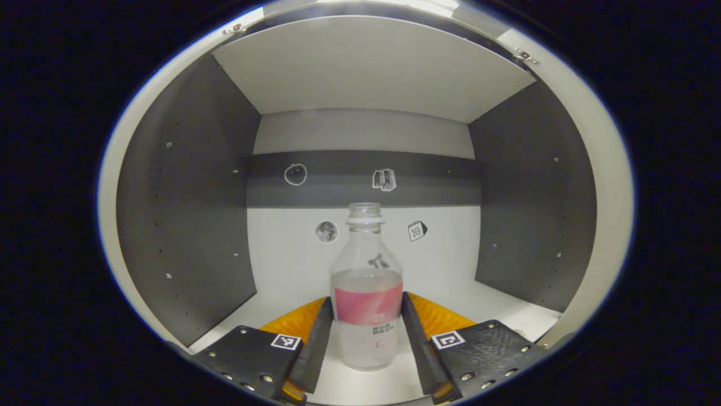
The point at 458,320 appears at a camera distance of 7.2 cm.
